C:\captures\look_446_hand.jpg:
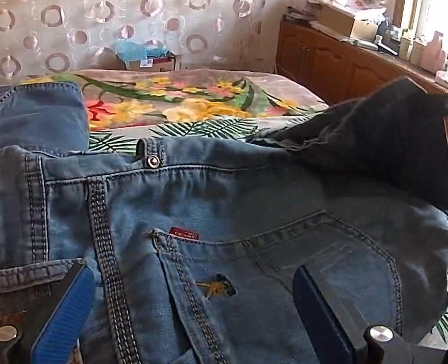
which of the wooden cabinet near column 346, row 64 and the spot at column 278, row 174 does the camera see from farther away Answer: The wooden cabinet near column 346, row 64
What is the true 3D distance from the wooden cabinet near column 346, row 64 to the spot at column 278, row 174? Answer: 65.3 inches
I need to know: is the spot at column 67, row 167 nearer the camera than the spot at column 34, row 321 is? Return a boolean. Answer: False
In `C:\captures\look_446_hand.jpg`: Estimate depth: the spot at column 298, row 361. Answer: 5.8 inches
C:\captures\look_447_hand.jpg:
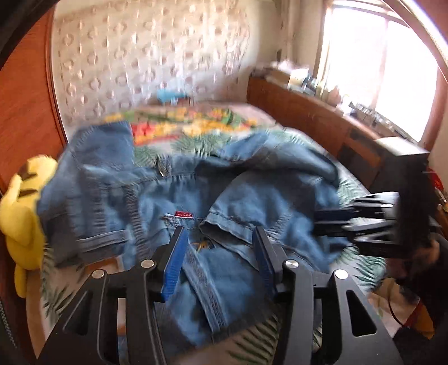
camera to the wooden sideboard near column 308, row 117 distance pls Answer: 52.8 inches
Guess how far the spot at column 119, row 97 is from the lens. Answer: 57.2 inches
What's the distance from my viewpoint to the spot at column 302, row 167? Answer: 7.8 inches
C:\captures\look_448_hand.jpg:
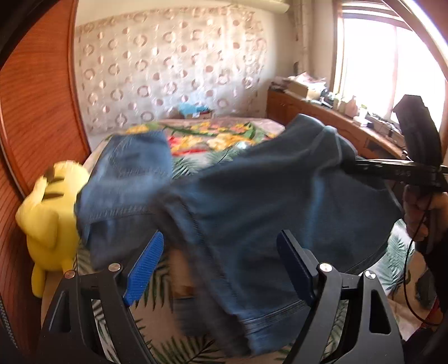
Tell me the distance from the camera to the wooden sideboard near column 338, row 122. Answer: 46.1 inches
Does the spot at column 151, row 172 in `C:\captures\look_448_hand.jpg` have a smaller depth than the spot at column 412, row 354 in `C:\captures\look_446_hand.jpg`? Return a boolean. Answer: False
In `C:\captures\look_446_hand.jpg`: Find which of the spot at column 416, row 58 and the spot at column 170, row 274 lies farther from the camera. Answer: The spot at column 416, row 58
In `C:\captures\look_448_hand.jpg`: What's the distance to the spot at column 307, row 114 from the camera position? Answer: 57.9 inches
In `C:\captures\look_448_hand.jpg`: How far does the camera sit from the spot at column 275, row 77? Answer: 70.5 inches
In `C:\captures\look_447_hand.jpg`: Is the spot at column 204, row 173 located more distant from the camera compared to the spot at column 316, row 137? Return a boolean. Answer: False
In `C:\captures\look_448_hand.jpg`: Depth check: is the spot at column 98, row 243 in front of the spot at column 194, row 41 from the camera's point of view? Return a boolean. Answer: True
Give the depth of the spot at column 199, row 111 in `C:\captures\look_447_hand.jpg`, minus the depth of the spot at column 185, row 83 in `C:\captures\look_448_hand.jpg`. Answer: -15.7 inches
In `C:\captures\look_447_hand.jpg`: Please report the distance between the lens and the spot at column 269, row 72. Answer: 62.4 inches
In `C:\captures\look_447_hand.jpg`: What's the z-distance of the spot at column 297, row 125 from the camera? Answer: 57.9 inches
